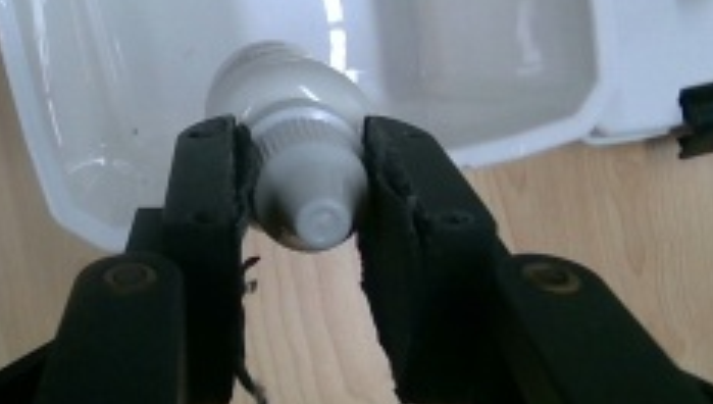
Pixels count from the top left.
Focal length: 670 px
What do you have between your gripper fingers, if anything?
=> I have a small white or grey bottle with a ridged, tapered cap between my fingers.
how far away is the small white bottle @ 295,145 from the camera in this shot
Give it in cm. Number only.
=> 9.6
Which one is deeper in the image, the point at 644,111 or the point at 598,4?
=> point at 644,111
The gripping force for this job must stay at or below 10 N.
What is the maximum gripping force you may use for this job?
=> 10 N
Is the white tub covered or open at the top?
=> The white tub is open at the top.
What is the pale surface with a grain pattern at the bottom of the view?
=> It is a light wood-look surface, like a tabletop or floor.
